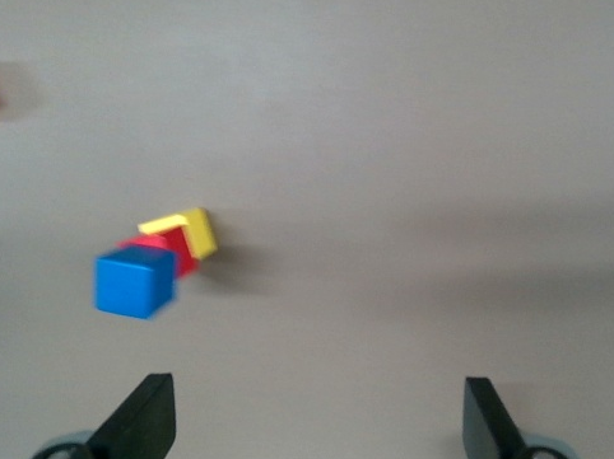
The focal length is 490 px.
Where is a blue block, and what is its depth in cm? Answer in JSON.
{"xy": [134, 277], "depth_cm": 41.6}
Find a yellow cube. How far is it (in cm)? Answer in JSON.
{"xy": [194, 220], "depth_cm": 52.6}
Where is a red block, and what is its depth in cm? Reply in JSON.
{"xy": [171, 239], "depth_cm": 47.3}
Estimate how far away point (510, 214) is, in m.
0.51
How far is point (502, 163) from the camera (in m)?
0.51
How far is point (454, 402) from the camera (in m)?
0.56
